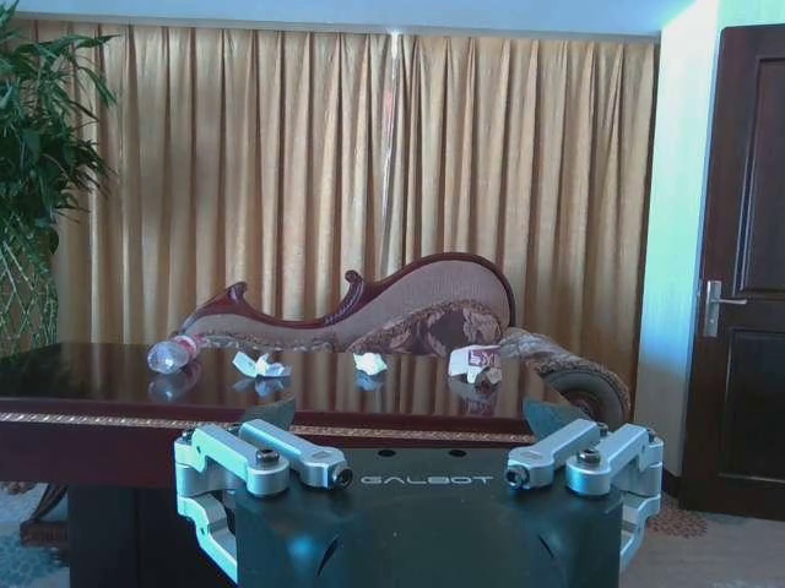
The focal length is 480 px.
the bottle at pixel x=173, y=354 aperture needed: 0.063 m
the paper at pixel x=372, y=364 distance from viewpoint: 1.005 m
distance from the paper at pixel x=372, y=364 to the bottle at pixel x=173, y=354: 0.400 m
